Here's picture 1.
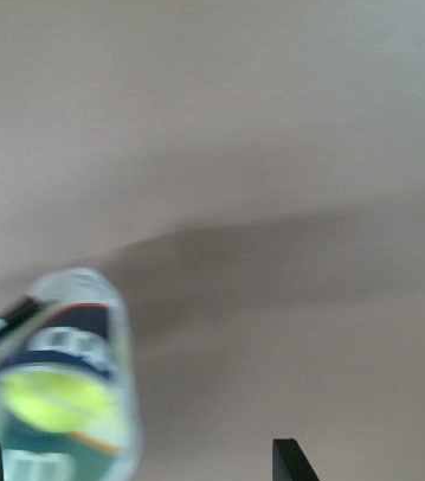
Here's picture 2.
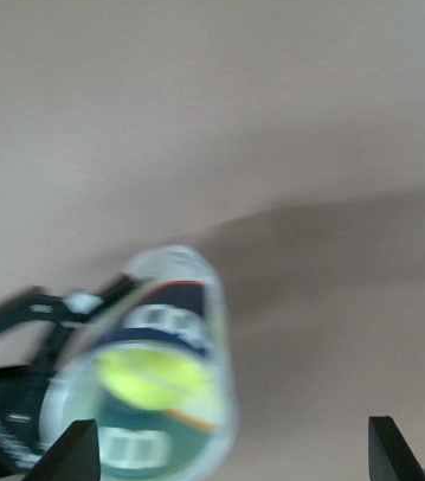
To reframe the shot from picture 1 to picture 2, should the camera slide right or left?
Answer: left
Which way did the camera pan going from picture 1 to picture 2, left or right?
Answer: left
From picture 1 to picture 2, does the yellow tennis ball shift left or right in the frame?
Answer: right
